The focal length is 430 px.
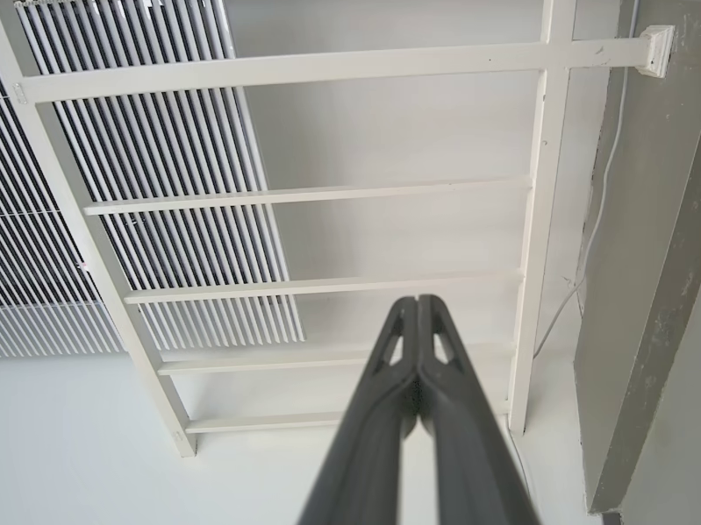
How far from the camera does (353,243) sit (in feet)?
3.647

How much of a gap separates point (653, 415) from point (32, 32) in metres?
1.341

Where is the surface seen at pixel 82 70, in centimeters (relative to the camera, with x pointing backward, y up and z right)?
(-73.1, 30.4, -42.2)

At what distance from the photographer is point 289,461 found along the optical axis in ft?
3.681

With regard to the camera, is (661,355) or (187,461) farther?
(187,461)

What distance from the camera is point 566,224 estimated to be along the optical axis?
3.315 feet

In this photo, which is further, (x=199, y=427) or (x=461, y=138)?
(x=199, y=427)

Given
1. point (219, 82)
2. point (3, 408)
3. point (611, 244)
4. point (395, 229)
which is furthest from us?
point (3, 408)

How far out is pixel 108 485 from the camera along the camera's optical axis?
118.3 centimetres

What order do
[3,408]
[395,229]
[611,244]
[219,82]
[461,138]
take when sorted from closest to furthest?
[219,82] < [611,244] < [461,138] < [395,229] < [3,408]

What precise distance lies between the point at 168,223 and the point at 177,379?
0.489 m

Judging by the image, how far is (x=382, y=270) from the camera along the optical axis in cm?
113.7

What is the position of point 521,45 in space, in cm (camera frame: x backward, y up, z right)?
(-63.7, 33.4, 26.1)

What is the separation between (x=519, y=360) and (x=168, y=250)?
78.4 cm

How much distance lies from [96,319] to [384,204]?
33.57 inches

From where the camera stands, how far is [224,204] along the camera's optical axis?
32.61 inches

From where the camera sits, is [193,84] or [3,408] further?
[3,408]

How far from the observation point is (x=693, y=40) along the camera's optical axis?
54.1cm

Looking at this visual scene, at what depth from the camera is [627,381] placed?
0.765m

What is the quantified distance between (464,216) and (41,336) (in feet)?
4.016

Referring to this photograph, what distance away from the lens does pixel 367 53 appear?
0.667 m

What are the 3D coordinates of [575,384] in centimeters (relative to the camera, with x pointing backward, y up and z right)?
(-105.1, -31.9, 58.4)
